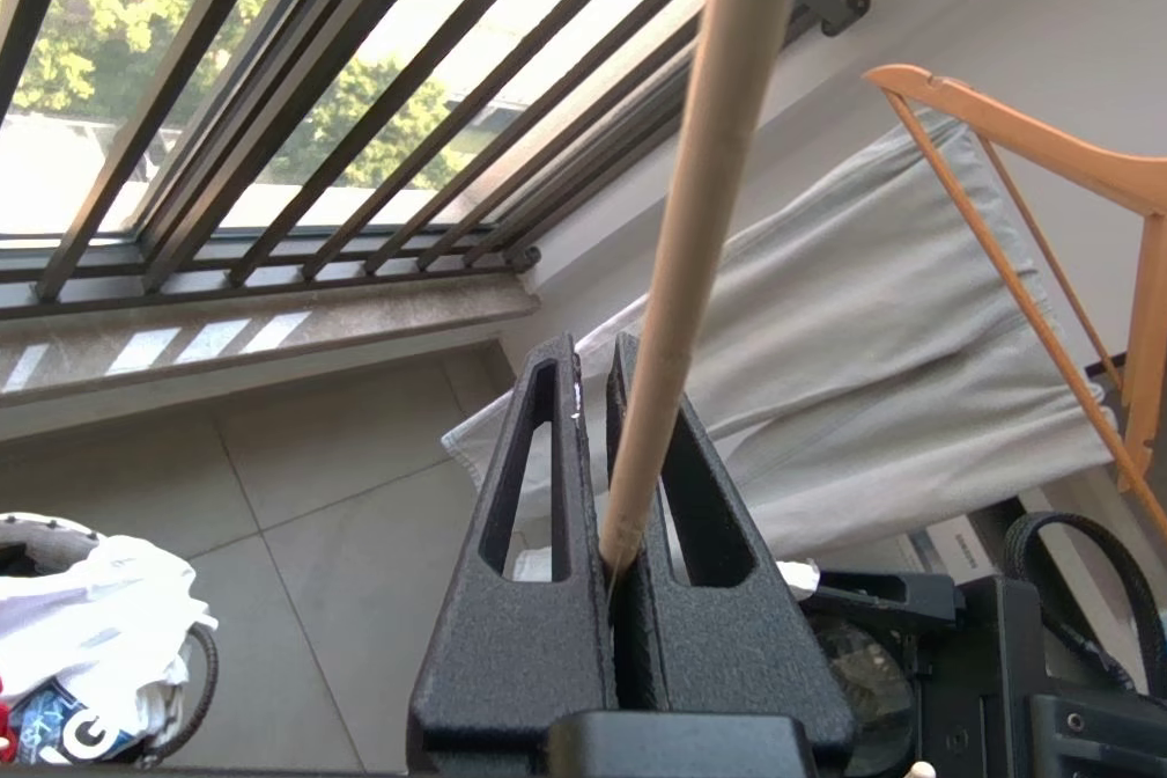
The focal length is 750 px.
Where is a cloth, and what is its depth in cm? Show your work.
Location: (80, 629)
Opposite edges: (72, 566), (121, 751)
Span in the image = sqrt((121 - 72)**2 + (751 - 566)**2) = 191 px
Actual span ~ 19.9 cm
Depth = focal length * actual span / span in the image = 750 * 19.9 / 191 = 78.1 cm
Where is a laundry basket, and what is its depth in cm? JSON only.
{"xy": [59, 542], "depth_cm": 83.4}
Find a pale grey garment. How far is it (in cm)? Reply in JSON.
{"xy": [887, 406], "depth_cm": 83.3}
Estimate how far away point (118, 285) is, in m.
1.030
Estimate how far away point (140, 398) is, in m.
1.206
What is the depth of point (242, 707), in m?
1.249
